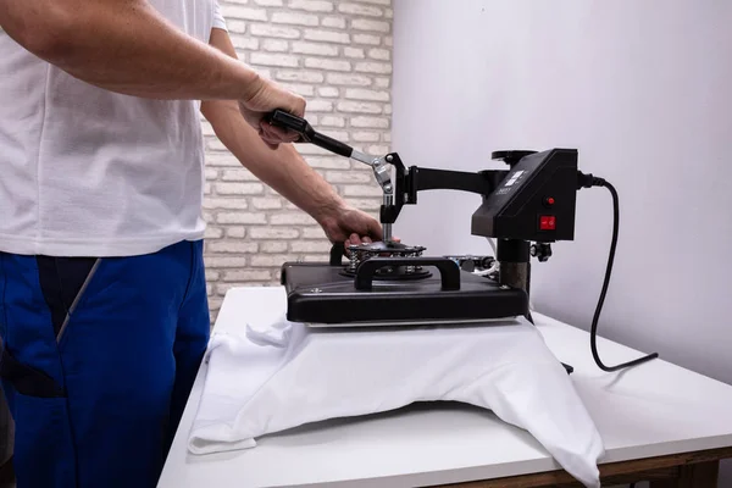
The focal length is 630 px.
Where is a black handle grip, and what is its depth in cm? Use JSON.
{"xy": [380, 262], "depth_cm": 89.5}
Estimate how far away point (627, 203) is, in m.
1.27
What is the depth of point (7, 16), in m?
0.79
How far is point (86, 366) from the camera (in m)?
0.92
